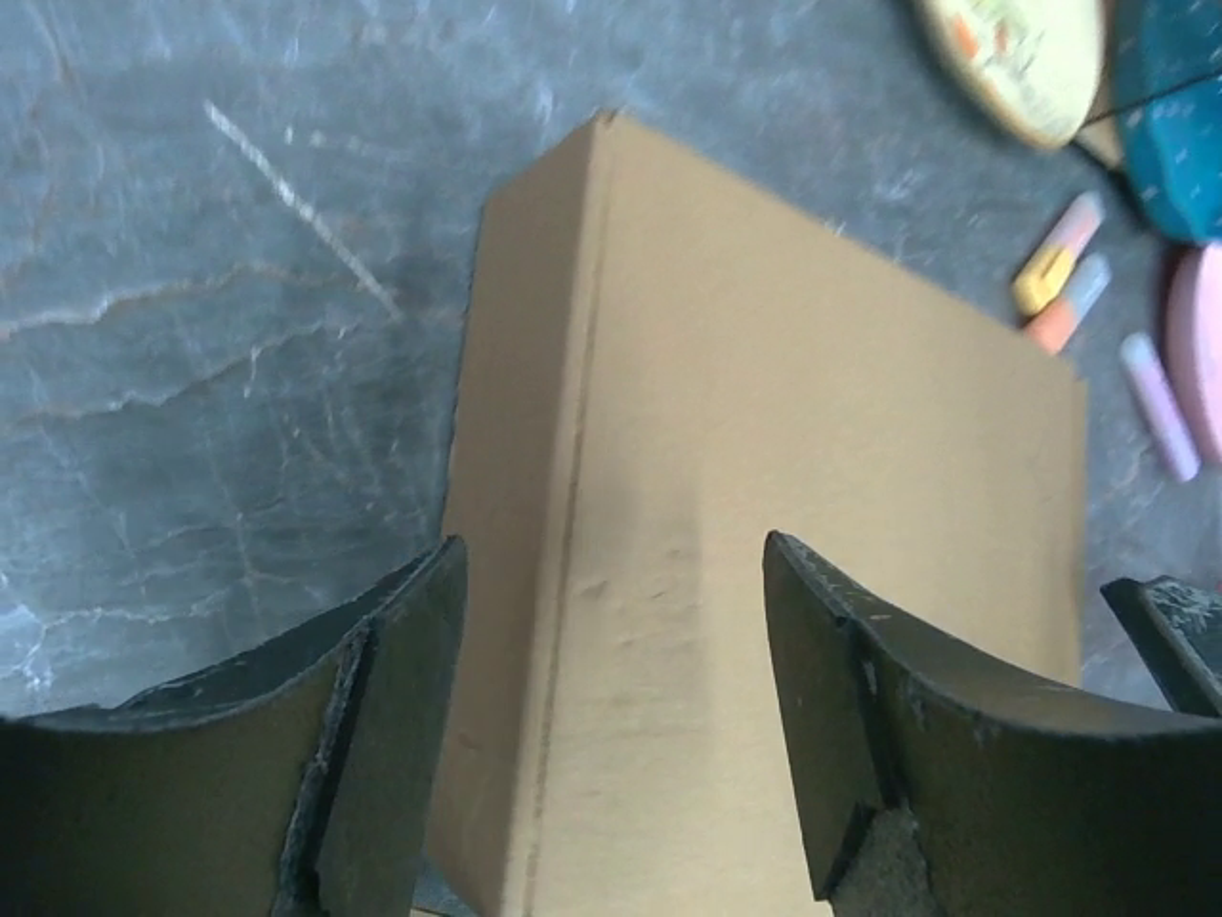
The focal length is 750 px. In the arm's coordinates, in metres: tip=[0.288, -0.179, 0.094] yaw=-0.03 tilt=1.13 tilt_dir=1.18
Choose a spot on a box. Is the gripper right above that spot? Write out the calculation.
Box: at (697, 373)
Where the gripper would land: (568, 554)
Gap right in the image ~ 0.038 m
Gap up in the image ~ 0.045 m
Image right, in the arm's axes = (cos(yaw), sin(yaw)) = (cos(-0.03), sin(-0.03)) = (1.000, -0.030)
Image up, in the arm's axes = (-sin(yaw), cos(yaw)) = (0.030, 1.000)
Move = gap right * image right + gap up * image up = 0.038 * (1.000, -0.030) + 0.045 * (0.030, 1.000) = (0.039, 0.044) m
Target = tip + move = (0.288, -0.179) + (0.039, 0.044) = (0.327, -0.135) m
Distance to move = sqrt(0.039**2 + 0.044**2) = 0.059 m
Lined up (within 0.02 m)? 0.059 >= 0.02, so no
